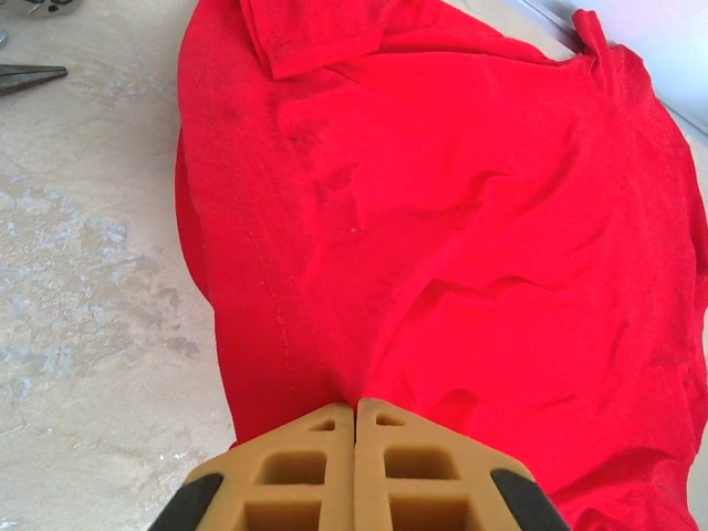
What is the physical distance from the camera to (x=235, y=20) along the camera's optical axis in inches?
10.54

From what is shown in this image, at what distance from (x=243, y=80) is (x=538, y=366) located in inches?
12.26

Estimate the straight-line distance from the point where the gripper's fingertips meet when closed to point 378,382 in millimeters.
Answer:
190

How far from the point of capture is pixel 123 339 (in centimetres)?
24.4

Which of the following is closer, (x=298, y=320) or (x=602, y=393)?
(x=298, y=320)

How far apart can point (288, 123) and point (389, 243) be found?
104 millimetres

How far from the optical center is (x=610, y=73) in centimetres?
48.6

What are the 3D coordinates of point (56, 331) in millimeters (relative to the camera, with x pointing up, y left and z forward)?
(-37, 158, 231)

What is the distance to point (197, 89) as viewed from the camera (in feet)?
0.767

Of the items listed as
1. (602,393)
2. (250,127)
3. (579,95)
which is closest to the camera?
(250,127)

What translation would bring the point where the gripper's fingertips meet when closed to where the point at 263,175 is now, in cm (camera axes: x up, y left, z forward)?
(8.3, 4.8, 14.6)

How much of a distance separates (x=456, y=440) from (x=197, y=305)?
22.3cm

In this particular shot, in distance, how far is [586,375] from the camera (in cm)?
38.2

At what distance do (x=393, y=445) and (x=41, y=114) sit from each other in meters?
0.276

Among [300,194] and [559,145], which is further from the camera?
[559,145]

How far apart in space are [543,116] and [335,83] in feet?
0.767

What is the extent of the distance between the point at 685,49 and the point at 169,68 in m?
0.641

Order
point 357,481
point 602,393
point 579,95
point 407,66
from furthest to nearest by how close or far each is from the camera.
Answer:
point 579,95, point 602,393, point 407,66, point 357,481

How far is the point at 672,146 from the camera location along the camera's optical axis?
0.525 meters

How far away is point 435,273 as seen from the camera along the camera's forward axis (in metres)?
0.317

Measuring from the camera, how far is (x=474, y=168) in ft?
1.185

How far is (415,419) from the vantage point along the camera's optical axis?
8.1cm

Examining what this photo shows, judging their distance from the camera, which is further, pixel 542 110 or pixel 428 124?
pixel 542 110

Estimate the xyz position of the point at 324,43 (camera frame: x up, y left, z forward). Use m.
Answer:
(0.146, 0.017, 0.286)

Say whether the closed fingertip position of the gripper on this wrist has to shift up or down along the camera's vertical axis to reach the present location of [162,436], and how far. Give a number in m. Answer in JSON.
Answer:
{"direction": "down", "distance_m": 0.065}

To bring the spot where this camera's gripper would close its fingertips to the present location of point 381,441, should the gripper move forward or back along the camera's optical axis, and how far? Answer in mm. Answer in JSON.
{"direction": "back", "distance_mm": 21}

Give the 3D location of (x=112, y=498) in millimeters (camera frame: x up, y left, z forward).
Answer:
(-127, 128, 230)
